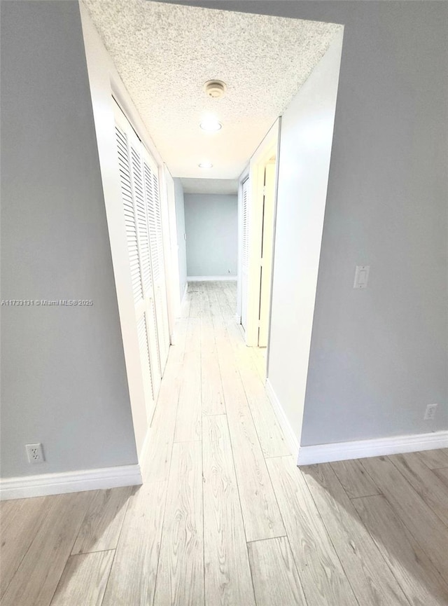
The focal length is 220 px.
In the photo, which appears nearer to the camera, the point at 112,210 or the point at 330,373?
the point at 112,210

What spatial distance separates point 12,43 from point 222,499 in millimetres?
2090

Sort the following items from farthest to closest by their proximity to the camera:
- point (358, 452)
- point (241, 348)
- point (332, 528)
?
point (241, 348), point (358, 452), point (332, 528)

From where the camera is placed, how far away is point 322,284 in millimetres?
1119

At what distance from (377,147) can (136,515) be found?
208cm

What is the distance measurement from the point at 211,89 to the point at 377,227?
3.65ft

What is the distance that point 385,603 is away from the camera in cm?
84

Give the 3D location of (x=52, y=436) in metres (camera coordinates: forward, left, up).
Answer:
(1.13, 0.86, -0.68)

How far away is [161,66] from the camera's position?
41.8 inches

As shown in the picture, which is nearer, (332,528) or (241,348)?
(332,528)

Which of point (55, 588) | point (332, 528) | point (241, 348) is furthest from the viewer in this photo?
point (241, 348)

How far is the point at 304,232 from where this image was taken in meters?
1.25

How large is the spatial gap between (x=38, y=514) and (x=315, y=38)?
8.27 feet

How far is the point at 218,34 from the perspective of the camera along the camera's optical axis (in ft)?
2.94

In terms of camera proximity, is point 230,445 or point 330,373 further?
point 230,445

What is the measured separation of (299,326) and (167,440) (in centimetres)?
118

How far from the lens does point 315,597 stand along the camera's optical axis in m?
0.86

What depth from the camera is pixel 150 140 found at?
190cm

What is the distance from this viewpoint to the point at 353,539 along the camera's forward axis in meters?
1.03

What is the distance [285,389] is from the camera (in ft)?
5.27

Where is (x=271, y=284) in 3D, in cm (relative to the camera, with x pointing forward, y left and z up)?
(186, -39, 16)

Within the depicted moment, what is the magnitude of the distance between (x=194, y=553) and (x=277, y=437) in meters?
0.78

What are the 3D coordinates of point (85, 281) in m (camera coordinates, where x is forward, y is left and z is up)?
(0.97, 0.60, 0.09)
